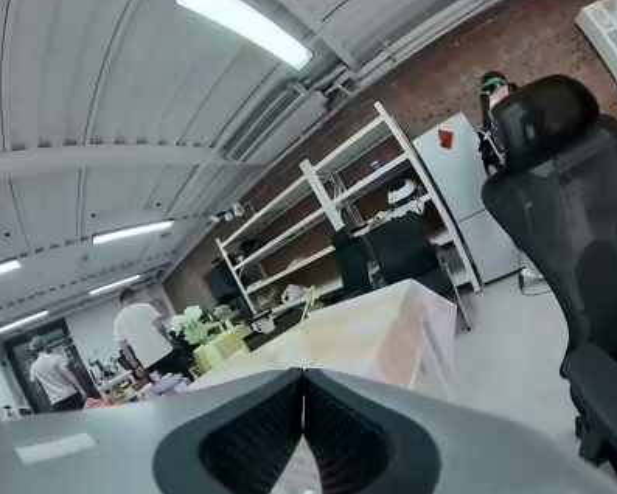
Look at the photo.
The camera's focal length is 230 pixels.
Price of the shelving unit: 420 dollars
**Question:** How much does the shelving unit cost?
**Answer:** The shelving unit costs 420 dollars.

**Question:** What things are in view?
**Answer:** Shelves, office chairs, a covered table, people, ceiling lights, a white cabinet

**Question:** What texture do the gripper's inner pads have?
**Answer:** The black pads have a fine, bumpy grid-like texture.

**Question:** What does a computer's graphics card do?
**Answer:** It processes and renders the images shown on the screen.

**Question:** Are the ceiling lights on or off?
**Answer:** The ceiling lights are on.

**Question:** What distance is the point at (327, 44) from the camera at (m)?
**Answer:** Roughly 1.80 meters from the viewpoint.

